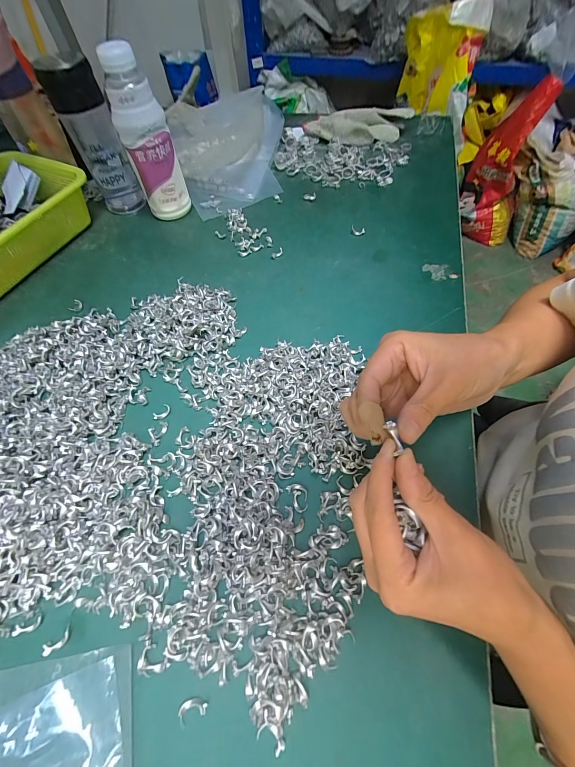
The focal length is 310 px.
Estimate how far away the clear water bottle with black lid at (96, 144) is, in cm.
46.3
